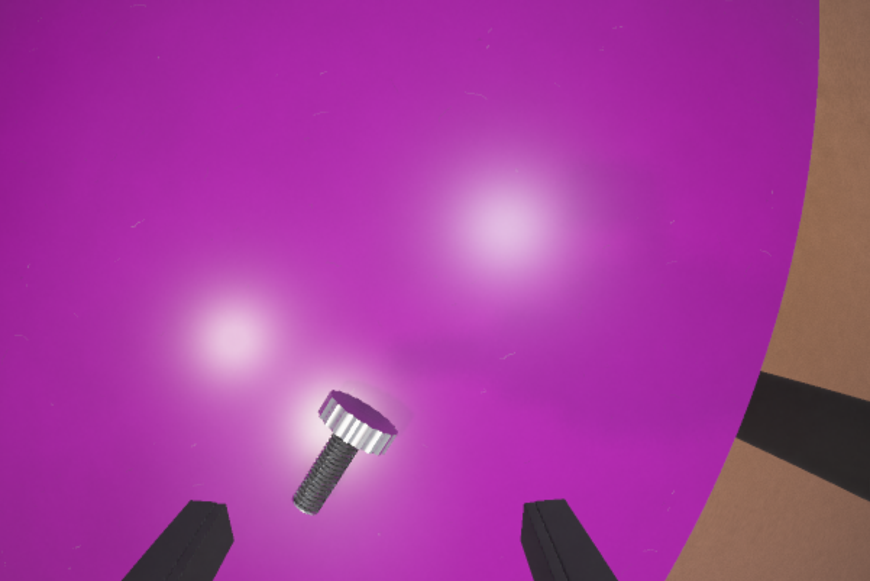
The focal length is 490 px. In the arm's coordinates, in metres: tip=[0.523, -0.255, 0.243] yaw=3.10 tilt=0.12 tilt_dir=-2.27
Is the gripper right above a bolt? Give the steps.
Bolt: pixel (339, 454)
Where the gripper would land: (374, 385)
Gap right in the image ≈ -0.018 m
Gap up in the image ≈ -0.028 m
Image right, in the arm's axes = (cos(yaw), sin(yaw)) = (cos(3.10), sin(3.10)) = (-0.999, 0.042)
Image up, in the arm's axes = (-sin(yaw), cos(yaw)) = (-0.042, -0.999)
Move = gap right · image right + gap up · image up = -0.018 · (-0.999, 0.042) + (-0.028) · (-0.042, -0.999) = (0.019, 0.027) m
New position = tip + move = (0.523, -0.255) + (0.019, 0.027) = (0.542, -0.228) m
Length of the move = √(0.019² + 0.027²) = 0.033 m
Lined up (within 0.02 m)? 0.033 ≥ 0.02, so no
